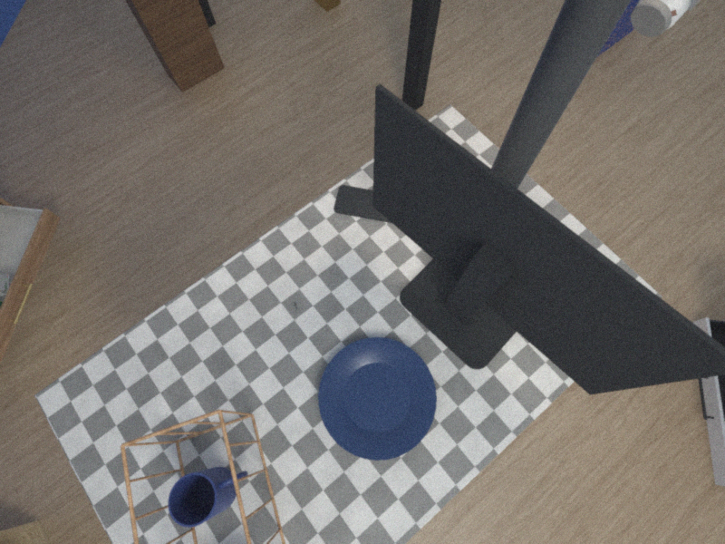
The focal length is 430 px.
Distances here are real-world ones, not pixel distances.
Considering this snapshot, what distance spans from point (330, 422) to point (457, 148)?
53.1 centimetres

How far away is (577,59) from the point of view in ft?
1.481

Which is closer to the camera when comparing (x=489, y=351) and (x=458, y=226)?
(x=458, y=226)

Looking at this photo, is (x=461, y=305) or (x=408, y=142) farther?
(x=461, y=305)

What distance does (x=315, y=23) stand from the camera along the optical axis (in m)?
2.393

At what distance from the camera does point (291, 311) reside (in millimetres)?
871

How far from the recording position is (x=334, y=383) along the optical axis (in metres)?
0.810

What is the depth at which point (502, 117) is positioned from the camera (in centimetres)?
215.9

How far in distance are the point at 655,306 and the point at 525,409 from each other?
1.364 feet

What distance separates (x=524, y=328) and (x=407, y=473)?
1.086 feet

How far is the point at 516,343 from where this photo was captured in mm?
844

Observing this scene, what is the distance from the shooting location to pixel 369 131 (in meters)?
2.137

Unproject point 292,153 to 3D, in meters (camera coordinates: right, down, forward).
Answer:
(-0.344, -0.580, 2.097)

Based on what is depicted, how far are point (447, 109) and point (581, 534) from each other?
5.033 feet

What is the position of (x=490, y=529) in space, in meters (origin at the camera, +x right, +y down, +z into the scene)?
(0.461, 0.927, 1.538)

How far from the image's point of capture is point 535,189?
0.962 m

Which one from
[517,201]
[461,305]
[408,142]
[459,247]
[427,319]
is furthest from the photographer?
[427,319]
